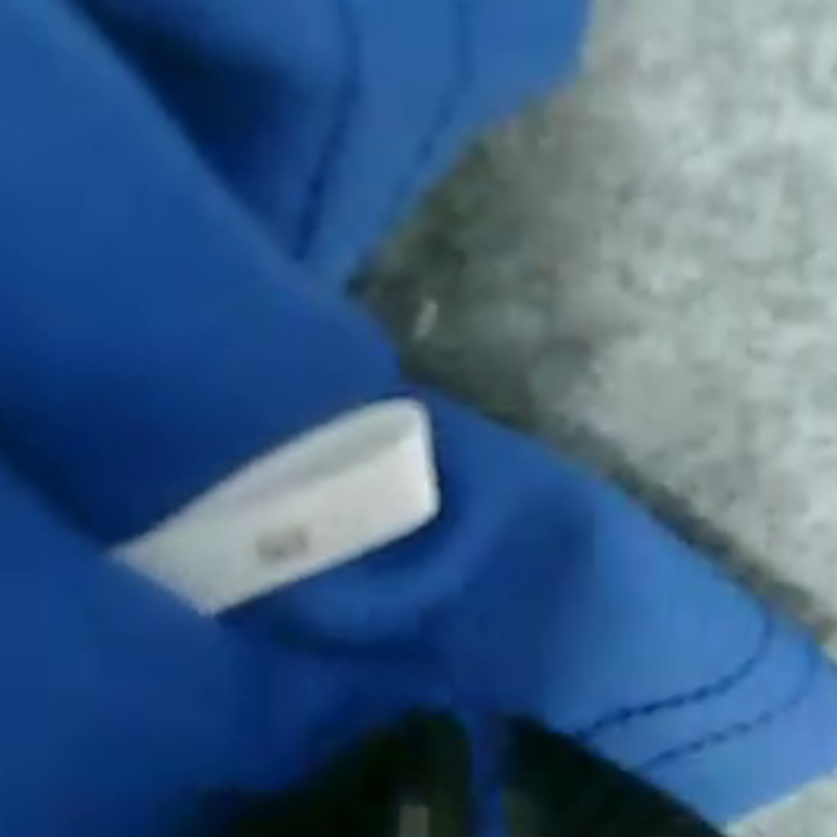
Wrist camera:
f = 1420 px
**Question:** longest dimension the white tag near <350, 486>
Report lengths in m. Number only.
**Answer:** 0.022

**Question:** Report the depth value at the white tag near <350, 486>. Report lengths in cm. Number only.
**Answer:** 9.6

